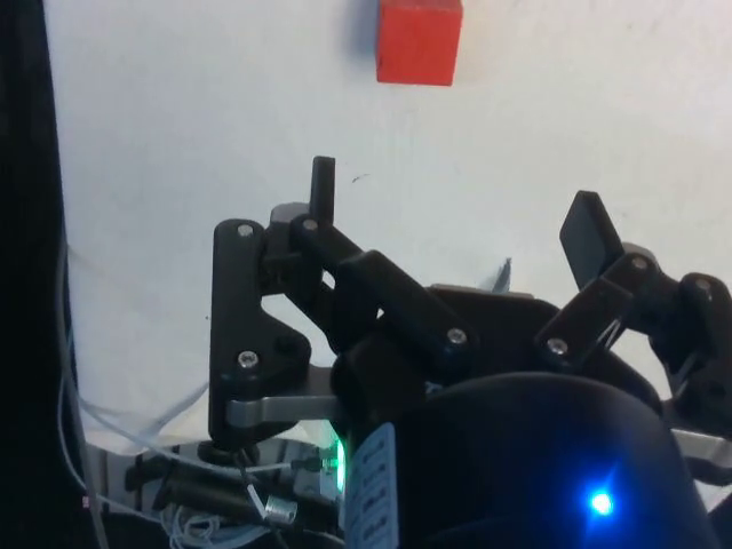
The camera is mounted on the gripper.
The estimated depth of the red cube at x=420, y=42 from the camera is 0.430m.
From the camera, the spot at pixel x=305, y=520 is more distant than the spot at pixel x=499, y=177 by 0.298m.
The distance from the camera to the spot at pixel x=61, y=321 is 0.655m.
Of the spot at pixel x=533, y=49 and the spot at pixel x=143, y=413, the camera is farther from the spot at pixel x=143, y=413.
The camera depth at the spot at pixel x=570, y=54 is 0.490m.
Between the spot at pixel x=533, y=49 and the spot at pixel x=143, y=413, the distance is 0.542m.
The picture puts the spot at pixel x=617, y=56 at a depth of 0.492m.
